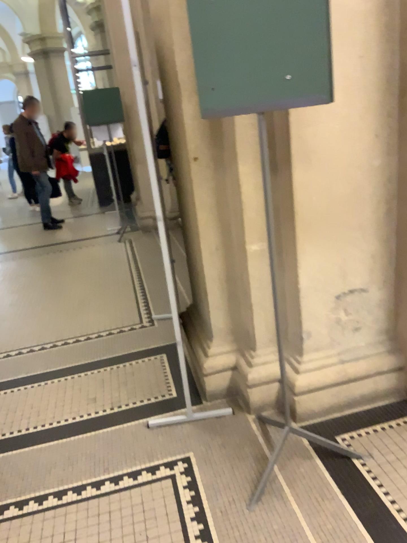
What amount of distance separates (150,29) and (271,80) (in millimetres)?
979

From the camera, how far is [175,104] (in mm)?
2166

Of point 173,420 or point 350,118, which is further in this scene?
point 173,420

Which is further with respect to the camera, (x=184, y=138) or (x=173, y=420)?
(x=173, y=420)

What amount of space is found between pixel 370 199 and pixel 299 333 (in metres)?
0.68

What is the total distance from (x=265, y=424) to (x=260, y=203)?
1.05 meters

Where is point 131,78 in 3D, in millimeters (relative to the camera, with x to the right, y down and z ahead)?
(-290, -760, 1812)

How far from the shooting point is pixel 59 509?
6.10ft

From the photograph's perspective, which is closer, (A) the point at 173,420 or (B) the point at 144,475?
(B) the point at 144,475

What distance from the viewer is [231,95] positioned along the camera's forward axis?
1.53 m

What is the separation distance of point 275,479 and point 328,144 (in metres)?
1.38

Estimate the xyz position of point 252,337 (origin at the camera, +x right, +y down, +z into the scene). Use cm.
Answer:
(24, 34, 231)

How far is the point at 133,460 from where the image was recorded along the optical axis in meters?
2.07

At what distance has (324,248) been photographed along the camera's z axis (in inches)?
79.5

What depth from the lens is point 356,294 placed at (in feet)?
6.97

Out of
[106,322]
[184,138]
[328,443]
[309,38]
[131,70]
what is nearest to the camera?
[309,38]

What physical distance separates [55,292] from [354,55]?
3395 mm

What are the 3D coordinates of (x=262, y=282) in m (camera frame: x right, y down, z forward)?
(0.27, 0.06, 2.13)

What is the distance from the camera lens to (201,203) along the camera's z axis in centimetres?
218

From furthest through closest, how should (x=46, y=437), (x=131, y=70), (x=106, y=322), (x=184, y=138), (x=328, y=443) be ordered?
(x=106, y=322) > (x=46, y=437) > (x=184, y=138) > (x=328, y=443) > (x=131, y=70)

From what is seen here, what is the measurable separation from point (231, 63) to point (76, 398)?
1962mm

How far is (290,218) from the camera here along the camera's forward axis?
196cm

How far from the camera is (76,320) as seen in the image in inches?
144
